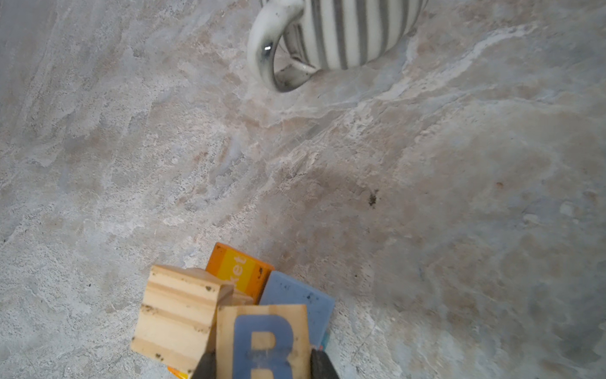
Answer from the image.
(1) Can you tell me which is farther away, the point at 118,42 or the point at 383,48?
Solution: point at 118,42
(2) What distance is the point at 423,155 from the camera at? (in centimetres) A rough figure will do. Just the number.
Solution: 19
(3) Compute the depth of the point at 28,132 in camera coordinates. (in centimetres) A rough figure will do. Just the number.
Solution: 25
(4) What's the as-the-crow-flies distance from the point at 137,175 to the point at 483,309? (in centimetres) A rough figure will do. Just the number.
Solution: 24
